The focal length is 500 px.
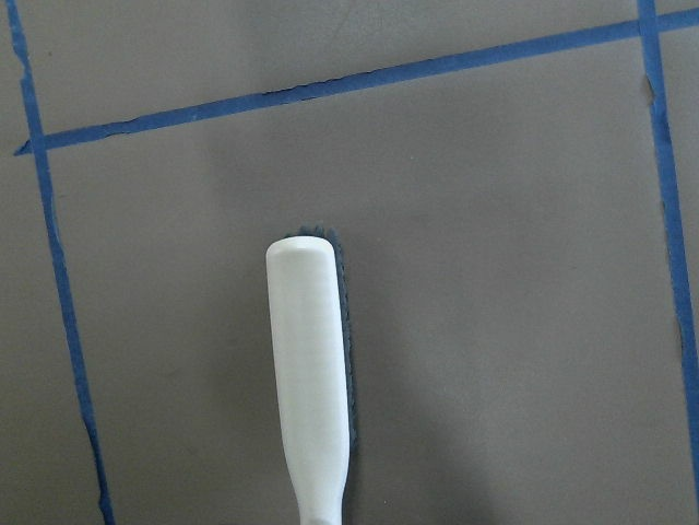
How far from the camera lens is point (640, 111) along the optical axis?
309mm

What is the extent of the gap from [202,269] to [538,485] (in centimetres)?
26.6

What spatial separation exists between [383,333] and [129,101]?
23.2 cm

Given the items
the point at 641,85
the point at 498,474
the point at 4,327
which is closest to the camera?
the point at 641,85

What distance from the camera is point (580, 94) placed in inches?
12.26

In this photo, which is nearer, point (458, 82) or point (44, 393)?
point (458, 82)

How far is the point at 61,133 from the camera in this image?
1.140 ft

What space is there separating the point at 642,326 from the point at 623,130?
123 mm

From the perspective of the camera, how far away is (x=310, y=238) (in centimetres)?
28.1

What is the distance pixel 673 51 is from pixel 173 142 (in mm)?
320

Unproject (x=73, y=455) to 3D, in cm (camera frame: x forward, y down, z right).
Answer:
(36.5, 14.1, -20.1)

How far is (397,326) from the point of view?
1.096 feet

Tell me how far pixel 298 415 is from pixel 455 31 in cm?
25.1

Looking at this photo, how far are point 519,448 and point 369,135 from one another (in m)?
0.227

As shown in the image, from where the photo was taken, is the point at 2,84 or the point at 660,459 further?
the point at 2,84

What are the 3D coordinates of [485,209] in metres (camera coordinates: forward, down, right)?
(0.323, -0.033, 0.086)

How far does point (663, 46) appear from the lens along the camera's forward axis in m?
0.305

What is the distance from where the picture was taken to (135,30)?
33.7cm

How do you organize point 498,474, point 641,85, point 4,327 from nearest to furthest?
point 641,85
point 498,474
point 4,327

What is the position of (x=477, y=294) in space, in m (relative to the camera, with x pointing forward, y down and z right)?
(0.327, 0.022, 0.082)

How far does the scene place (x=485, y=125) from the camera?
31.9 centimetres

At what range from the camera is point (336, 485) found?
0.940ft

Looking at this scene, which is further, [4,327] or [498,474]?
[4,327]
